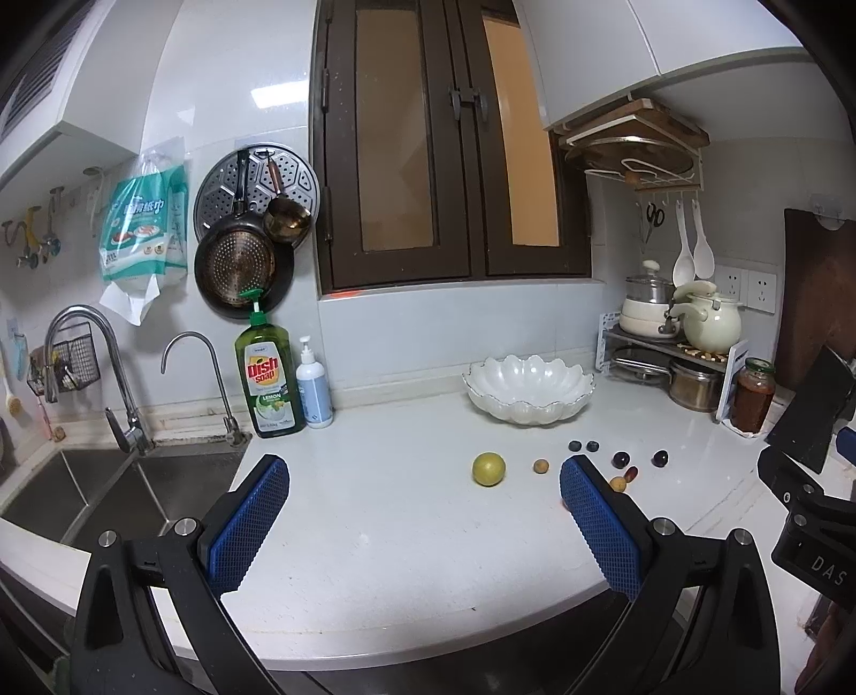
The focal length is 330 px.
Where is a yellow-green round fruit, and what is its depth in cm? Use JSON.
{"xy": [488, 466], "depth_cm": 43.9}
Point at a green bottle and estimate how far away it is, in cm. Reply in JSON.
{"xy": [262, 350], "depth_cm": 56.3}
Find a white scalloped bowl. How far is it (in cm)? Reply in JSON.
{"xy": [524, 392], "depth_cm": 74.3}
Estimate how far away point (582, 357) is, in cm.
87.1
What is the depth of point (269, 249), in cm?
57.1
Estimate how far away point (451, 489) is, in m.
0.451
